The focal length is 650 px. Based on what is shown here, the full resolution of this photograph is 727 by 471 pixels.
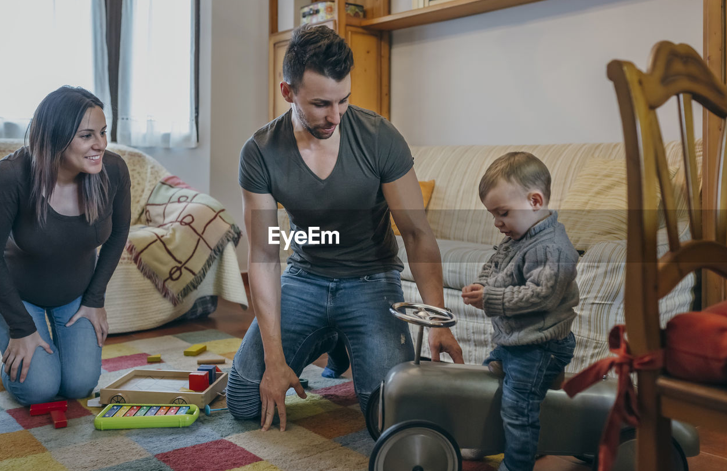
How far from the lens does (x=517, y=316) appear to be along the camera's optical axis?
1336mm

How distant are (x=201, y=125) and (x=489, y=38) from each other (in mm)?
1933

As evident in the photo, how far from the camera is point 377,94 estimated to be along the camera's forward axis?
13.6 ft

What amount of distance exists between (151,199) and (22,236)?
158cm

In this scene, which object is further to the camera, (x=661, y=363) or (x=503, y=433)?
(x=503, y=433)

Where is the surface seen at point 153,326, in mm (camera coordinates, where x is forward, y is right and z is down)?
(2910, -944, 410)

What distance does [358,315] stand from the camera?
1.74m

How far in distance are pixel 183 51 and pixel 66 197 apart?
99.4 inches

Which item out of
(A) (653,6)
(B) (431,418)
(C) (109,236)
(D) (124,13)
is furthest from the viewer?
(D) (124,13)

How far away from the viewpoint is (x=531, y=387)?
1312 mm

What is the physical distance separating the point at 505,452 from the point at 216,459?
2.17 feet

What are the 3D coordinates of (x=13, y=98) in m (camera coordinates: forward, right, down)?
(3.52, -1.90, -0.75)

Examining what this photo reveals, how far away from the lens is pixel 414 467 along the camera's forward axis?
51.9 inches

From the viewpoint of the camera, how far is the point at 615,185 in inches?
96.5

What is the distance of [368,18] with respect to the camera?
412 cm

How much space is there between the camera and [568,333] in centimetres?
134

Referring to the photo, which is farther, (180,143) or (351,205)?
(180,143)

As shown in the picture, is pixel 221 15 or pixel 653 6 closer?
pixel 653 6

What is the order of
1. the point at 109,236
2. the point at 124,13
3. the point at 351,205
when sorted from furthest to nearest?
the point at 124,13, the point at 109,236, the point at 351,205

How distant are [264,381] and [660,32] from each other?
232 centimetres

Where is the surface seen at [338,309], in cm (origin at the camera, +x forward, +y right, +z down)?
(177, -7, 20)

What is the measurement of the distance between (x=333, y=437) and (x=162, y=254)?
62.6 inches

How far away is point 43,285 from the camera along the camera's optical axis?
1927 mm
